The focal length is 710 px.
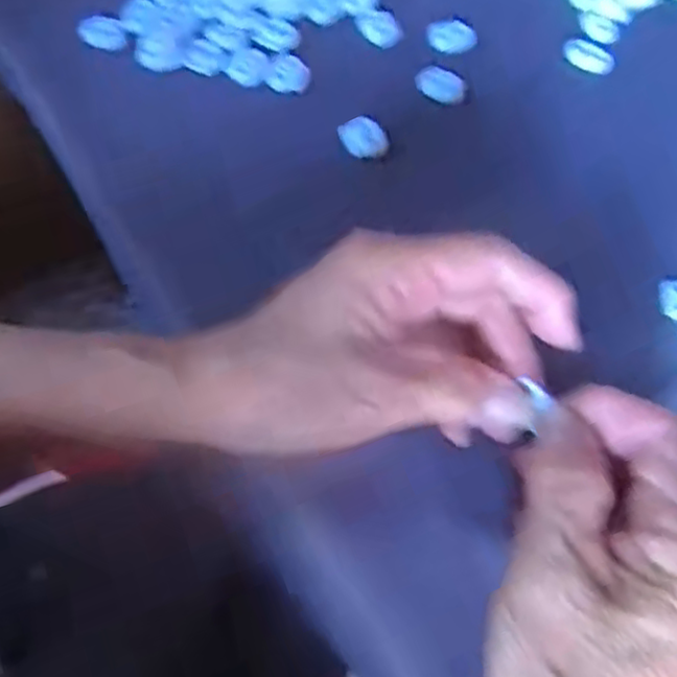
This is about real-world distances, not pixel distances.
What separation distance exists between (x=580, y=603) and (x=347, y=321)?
10.6cm

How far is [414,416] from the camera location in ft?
0.75

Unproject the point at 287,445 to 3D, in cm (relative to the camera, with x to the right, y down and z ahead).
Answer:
(-1.7, 3.5, 23.3)

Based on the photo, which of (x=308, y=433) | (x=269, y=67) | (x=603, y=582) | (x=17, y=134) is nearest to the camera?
(x=603, y=582)

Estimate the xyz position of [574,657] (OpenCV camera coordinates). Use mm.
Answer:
(63, 85, 189)

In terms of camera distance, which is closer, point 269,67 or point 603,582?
point 603,582

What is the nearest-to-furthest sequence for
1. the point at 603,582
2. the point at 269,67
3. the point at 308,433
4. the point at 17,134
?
the point at 603,582 < the point at 308,433 < the point at 269,67 < the point at 17,134

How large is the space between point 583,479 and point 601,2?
1.033ft

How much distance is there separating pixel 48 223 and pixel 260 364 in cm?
60.0

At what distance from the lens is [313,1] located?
39.7 cm

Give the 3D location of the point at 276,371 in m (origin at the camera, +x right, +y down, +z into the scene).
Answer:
(-0.020, 0.010, 0.225)

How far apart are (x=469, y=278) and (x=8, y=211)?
0.63m

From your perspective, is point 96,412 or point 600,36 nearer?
point 96,412

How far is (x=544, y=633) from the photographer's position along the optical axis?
195mm

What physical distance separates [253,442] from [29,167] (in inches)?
22.56

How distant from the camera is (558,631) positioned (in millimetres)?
193

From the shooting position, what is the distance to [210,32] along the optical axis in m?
0.39

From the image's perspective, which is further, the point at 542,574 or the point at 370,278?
the point at 370,278

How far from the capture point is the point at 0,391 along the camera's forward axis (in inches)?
9.77

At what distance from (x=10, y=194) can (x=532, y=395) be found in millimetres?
639

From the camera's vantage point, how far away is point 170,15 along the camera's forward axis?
38.7cm

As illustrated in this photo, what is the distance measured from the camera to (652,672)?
0.595 ft

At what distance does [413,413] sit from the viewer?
0.23 m
